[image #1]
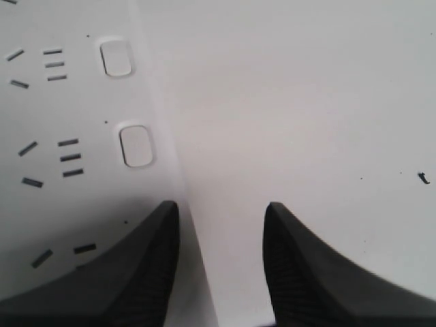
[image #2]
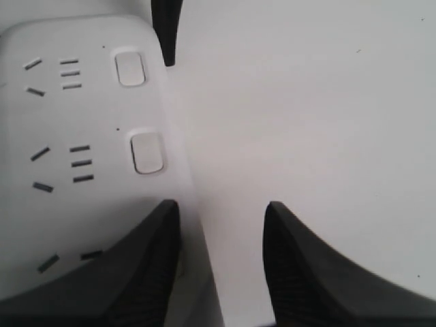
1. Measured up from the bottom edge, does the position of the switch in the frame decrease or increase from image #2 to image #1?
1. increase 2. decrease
2. decrease
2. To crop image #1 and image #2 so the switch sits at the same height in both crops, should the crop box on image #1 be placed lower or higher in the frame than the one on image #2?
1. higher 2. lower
2. lower
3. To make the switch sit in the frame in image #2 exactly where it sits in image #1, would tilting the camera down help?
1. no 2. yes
1. no
